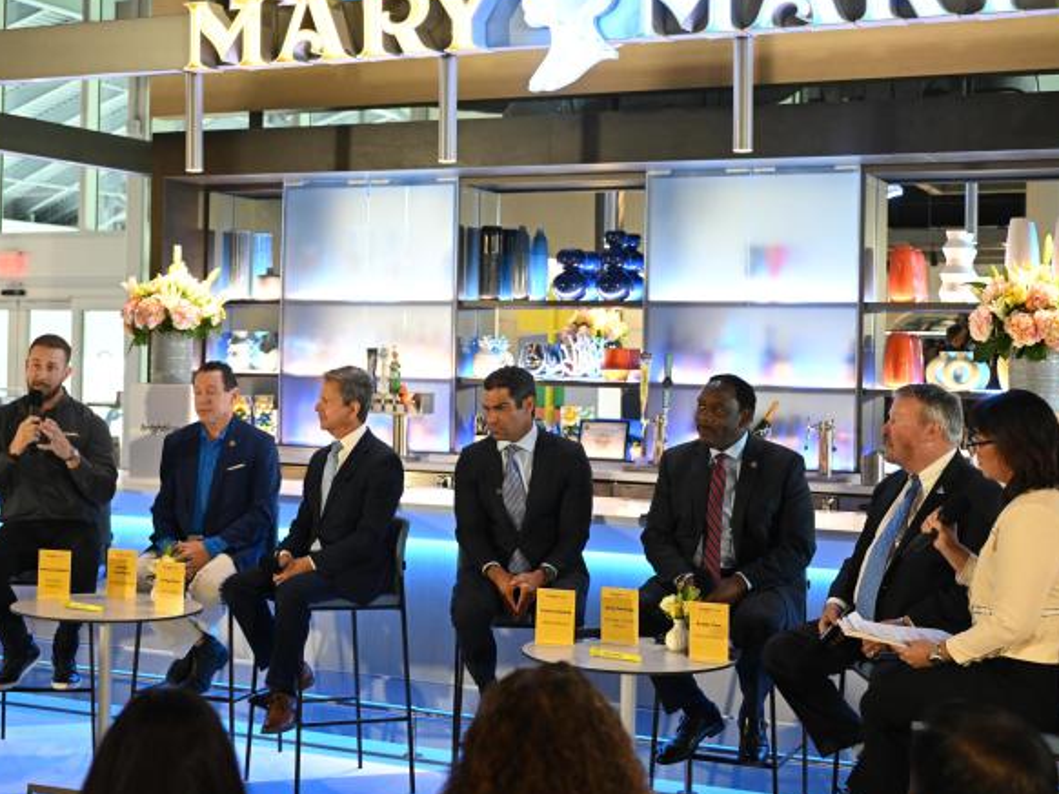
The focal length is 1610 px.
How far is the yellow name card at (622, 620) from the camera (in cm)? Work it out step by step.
Endpoints: (619, 587), (619, 646)
Real size ≈ 16.1 cm
Size in pixels = 646 − 587 = 59 px
Depth = focal length × real size ÷ size in pixels = 1610 × 16.1 ÷ 59 = 439.3 cm
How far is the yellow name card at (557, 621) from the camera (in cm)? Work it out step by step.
Endpoints: (554, 588), (554, 647)
Real size ≈ 16.1 cm
Size in pixels = 647 − 588 = 59 px
Depth = focal length × real size ÷ size in pixels = 1610 × 16.1 ÷ 59 = 439.3 cm
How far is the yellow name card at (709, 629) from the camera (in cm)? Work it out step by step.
Endpoints: (708, 602), (708, 665)
Real size ≈ 16.7 cm
Size in pixels = 665 − 602 = 63 px
Depth = focal length × real size ÷ size in pixels = 1610 × 16.7 ÷ 63 = 426.8 cm
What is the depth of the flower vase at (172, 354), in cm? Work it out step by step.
Endpoints: (172, 331), (172, 384)
Real size ≈ 24.7 cm
Size in pixels = 384 − 331 = 53 px
Depth = focal length × real size ÷ size in pixels = 1610 × 24.7 ÷ 53 = 750.3 cm
